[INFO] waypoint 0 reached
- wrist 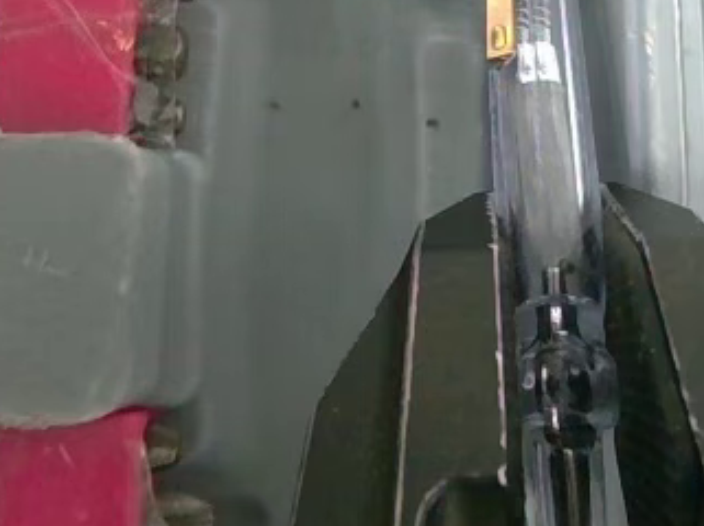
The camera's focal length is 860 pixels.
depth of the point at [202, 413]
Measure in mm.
107 millimetres
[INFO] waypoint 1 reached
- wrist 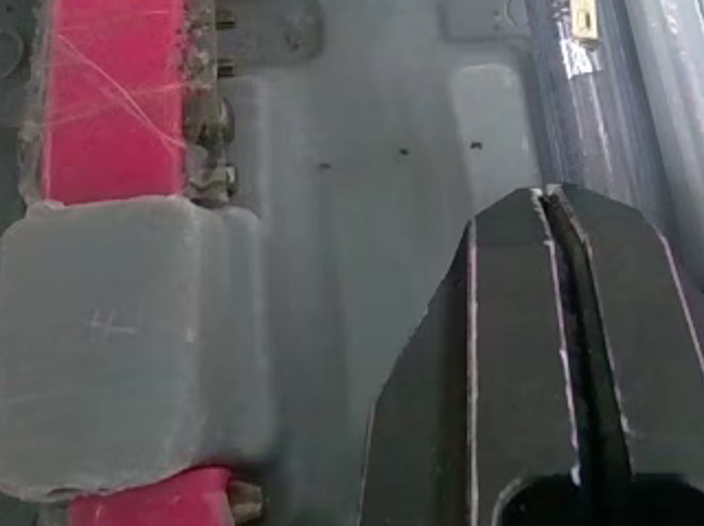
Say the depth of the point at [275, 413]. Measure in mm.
101 millimetres
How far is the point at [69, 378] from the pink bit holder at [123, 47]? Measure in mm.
41 millimetres
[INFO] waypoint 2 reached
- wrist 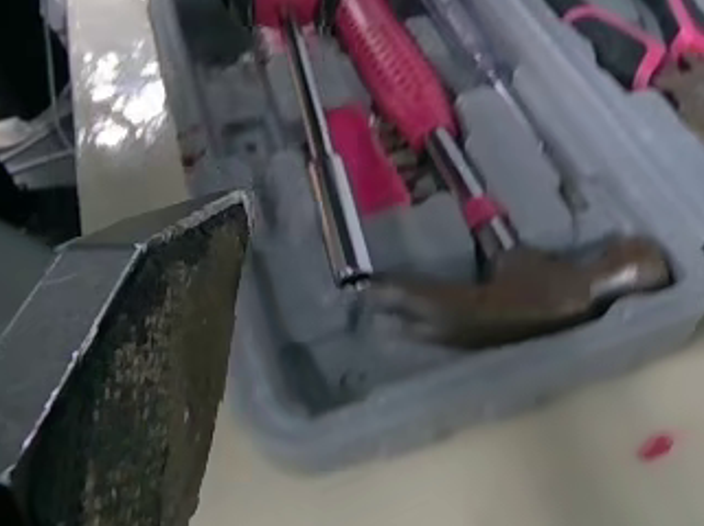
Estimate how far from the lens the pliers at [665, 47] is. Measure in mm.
268 millimetres
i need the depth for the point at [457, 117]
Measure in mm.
264 millimetres
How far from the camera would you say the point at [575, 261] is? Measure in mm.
226 millimetres
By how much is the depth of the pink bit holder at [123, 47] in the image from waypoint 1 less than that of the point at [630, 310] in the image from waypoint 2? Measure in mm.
97 millimetres
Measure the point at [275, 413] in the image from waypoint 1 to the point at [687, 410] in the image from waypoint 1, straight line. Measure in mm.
53 millimetres
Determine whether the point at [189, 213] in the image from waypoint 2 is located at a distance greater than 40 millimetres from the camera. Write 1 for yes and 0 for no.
1
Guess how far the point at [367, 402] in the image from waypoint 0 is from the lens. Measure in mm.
67 millimetres
